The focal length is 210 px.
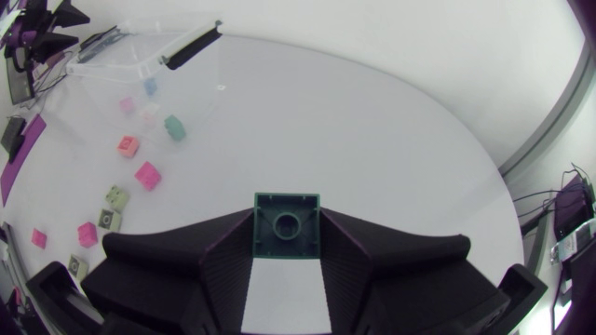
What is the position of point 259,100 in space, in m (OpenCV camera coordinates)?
(-0.059, -0.111, 0.400)

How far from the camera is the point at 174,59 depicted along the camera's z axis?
0.192m

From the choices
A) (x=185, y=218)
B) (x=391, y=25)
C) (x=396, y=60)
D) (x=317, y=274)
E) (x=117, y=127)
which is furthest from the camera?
(x=396, y=60)

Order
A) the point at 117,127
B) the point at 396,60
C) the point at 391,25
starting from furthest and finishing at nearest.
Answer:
1. the point at 396,60
2. the point at 391,25
3. the point at 117,127

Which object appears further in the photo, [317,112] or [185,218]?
[317,112]

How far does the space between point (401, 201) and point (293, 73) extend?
1.179 feet

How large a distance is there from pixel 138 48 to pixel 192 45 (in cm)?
27.1

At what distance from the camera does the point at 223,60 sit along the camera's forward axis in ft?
1.598

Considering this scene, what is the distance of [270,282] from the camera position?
0.720 ft

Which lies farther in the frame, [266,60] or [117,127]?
[266,60]

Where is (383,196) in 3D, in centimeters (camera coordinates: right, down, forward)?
(14.4, 6.2, 30.0)

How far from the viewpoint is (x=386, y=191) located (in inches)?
12.05

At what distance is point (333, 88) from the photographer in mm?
446

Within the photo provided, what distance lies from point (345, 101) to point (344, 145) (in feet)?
0.397

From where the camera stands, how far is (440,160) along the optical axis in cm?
35.5

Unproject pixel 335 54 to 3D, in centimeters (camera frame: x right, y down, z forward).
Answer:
(13.3, -29.6, 55.2)

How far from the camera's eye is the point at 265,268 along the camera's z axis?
22.9 cm

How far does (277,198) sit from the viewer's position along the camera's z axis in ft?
0.330

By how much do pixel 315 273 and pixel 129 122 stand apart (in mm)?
435

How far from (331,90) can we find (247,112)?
191mm

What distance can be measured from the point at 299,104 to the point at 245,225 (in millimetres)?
349

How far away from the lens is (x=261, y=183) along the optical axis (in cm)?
29.6

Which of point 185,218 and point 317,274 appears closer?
point 317,274
